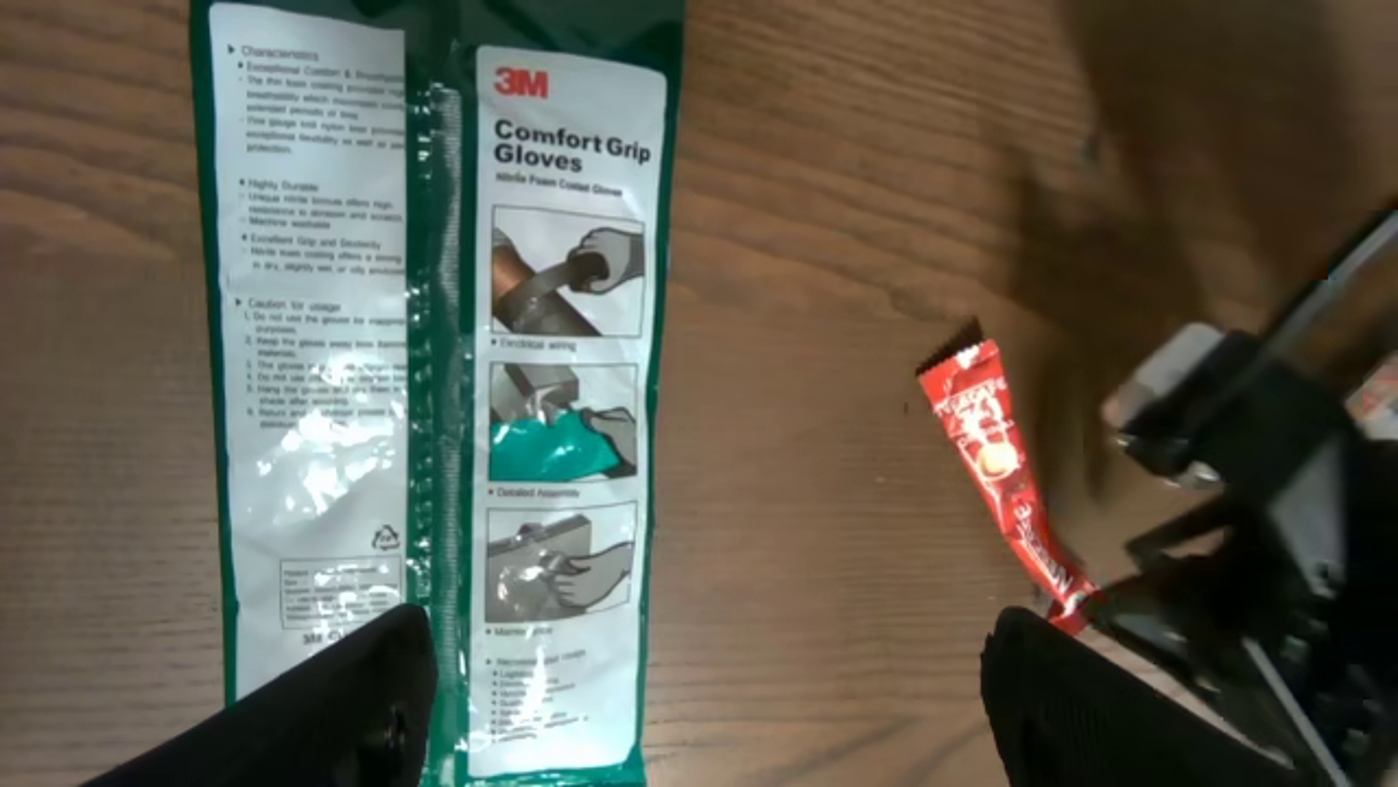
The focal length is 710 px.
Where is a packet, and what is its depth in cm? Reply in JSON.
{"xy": [440, 134], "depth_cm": 20.7}
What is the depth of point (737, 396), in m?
0.270
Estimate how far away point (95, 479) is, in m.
0.206
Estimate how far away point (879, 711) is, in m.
0.319
